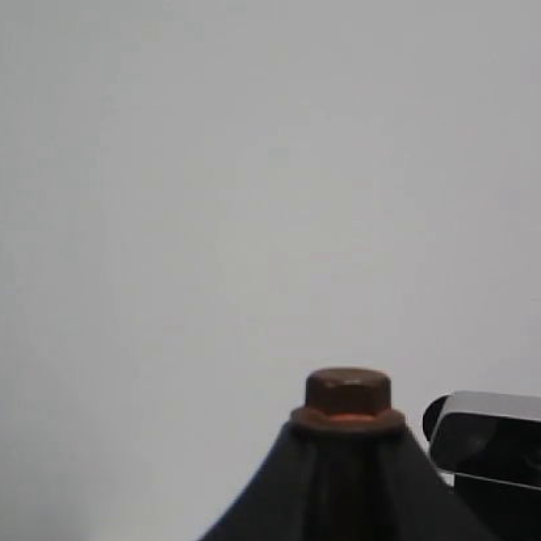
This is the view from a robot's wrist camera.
How long would the bolt at 347,395 be if I held it up to a ruler?
Answer:
1.4 cm
What is the distance between the camera and the bolt at 347,395?
a: 10.7 cm
b: 17.4 cm
Answer:
a
